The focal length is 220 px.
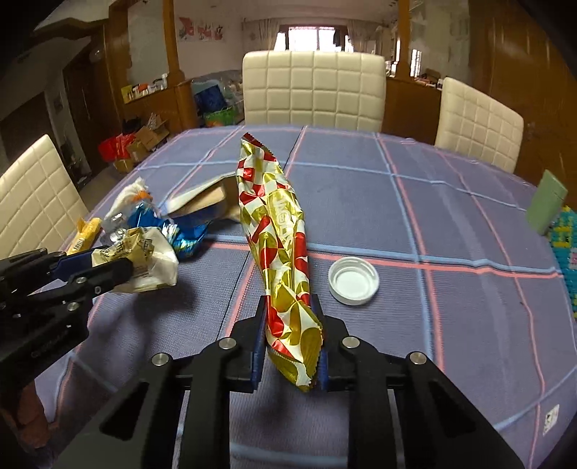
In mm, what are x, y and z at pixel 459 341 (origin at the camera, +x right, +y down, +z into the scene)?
(139, 78, 128)

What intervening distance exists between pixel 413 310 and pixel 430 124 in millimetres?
1936

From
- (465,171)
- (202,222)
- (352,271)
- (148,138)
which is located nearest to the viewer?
(352,271)

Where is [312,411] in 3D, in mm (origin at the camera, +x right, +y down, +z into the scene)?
(15, 104, 109)

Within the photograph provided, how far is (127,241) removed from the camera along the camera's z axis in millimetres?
133

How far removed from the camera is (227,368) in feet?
0.217

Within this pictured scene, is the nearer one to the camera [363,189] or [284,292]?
[284,292]

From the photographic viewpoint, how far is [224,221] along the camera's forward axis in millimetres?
231

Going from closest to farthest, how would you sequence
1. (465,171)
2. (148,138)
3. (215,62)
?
(465,171)
(148,138)
(215,62)

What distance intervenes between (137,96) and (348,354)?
2.825m

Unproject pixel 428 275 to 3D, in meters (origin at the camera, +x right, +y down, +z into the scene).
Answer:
(0.130, 0.028, 0.175)

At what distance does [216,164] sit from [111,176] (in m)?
3.030

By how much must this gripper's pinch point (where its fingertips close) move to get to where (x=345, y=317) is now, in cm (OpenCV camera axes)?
(4.1, 1.7, 2.5)

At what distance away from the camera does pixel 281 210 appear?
15.4cm

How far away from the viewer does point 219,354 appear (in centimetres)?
6.9

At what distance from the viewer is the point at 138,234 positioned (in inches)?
5.37

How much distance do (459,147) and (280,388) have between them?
78.4 centimetres

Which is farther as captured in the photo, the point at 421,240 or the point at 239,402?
the point at 421,240

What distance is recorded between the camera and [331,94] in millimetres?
489

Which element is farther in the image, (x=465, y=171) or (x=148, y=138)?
(x=148, y=138)

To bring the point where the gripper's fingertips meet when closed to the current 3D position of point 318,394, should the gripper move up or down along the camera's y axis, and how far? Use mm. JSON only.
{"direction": "down", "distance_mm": 58}

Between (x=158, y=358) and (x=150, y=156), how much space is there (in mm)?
492

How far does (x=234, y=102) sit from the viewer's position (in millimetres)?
2494

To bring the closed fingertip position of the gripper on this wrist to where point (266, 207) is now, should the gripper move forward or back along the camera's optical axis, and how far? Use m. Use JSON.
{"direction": "forward", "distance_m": 0.021}

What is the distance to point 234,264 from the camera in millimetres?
190

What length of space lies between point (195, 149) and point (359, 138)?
0.330 m

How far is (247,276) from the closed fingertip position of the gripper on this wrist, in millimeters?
64
